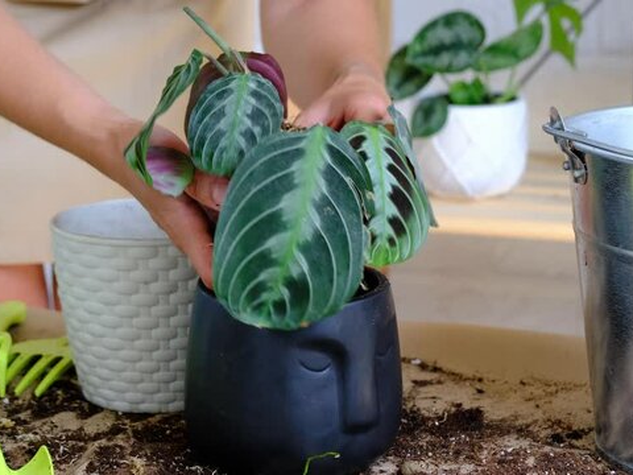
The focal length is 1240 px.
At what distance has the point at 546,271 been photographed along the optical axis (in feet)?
6.61

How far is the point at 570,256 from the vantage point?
204 cm

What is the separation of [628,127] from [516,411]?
23 cm

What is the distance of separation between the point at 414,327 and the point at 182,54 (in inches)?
19.4

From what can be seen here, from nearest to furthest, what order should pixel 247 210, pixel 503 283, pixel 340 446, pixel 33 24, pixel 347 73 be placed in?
pixel 247 210
pixel 340 446
pixel 347 73
pixel 33 24
pixel 503 283

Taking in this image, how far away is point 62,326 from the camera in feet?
3.70

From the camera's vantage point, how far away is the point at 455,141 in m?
2.15

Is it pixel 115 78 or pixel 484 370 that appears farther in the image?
pixel 115 78

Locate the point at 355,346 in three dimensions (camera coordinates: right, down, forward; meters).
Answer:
(0.02, 0.07, 0.78)

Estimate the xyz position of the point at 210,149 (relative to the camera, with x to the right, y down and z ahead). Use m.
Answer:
(-0.06, -0.05, 0.74)

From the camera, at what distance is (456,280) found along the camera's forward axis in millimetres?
2025

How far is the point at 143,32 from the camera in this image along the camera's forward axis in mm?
1403

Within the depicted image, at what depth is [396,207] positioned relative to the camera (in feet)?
2.44

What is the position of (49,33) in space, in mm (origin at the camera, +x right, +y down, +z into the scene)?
(-298, -227, 1390)

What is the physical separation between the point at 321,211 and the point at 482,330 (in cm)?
45

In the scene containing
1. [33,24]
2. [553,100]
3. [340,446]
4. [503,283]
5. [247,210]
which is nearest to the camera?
[247,210]

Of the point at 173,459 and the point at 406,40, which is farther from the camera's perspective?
the point at 406,40

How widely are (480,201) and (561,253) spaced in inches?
9.7

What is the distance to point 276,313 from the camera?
0.65 meters

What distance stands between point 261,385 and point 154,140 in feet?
0.55

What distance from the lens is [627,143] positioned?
89cm

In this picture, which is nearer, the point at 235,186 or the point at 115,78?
the point at 235,186

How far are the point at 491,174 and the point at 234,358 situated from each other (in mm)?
1481
